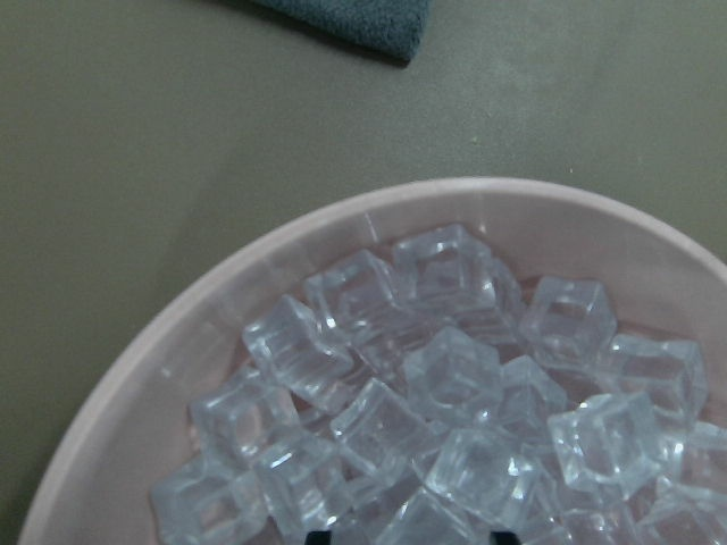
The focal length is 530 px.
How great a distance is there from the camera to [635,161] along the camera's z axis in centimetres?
23.8

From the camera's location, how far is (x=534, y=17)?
0.760 feet

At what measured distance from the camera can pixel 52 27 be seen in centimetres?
19.6

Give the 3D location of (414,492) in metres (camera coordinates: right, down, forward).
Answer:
(0.015, 0.066, 0.157)

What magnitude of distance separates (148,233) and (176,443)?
86mm

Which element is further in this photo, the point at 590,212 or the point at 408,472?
the point at 408,472

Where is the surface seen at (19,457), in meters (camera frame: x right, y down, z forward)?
(-0.124, 0.067, 0.188)

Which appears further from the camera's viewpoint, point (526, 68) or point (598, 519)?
point (526, 68)

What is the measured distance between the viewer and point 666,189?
9.46 inches

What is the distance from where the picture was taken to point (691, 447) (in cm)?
15.4

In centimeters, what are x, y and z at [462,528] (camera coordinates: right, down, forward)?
(2.9, 7.7, 15.6)

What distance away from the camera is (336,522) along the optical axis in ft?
0.506

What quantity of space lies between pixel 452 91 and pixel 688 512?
173mm

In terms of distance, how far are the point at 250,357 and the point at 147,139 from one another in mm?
101

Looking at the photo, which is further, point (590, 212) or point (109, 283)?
point (109, 283)

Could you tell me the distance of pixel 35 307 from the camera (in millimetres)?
191

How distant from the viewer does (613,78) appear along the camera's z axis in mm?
238

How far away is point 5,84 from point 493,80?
0.628 ft

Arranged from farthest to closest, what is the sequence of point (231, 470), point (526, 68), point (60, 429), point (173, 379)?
point (526, 68)
point (60, 429)
point (231, 470)
point (173, 379)

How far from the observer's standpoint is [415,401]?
0.162m

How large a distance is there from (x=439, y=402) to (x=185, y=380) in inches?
2.96

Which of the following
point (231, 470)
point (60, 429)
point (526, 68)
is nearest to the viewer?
point (231, 470)

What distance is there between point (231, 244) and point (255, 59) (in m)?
0.074
